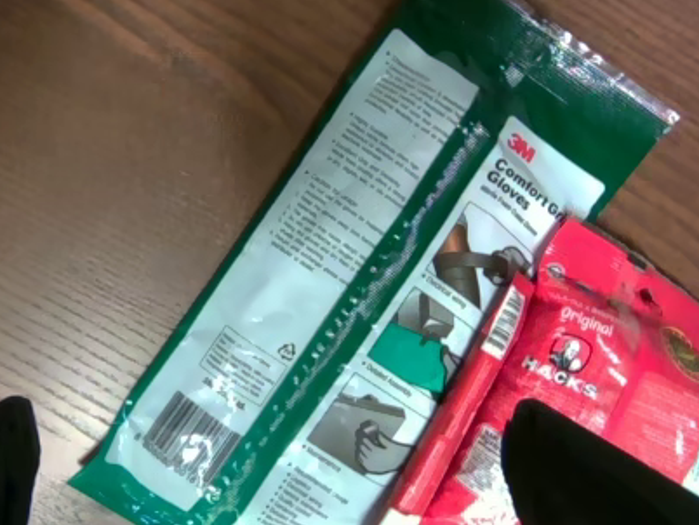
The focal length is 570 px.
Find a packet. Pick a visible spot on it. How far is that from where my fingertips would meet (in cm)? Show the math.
Where the fingertips would meet: at (261, 430), depth ≈ 9.5 cm
Packet: at (484, 134), depth ≈ 26.3 cm
Forward = object depth − fingertip depth = 26.3 − 9.5 = 16.8 cm
Right of the fingertips ≈ 10.2 cm
Down from the fingertips ≈ -7.8 cm
Distance = √(forward² + right² + down²) = √(16.8² + 10.2² + (-7.8)²) = 21.1 cm
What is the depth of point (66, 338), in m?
0.266
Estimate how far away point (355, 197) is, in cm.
25.7
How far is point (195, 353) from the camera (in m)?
0.258
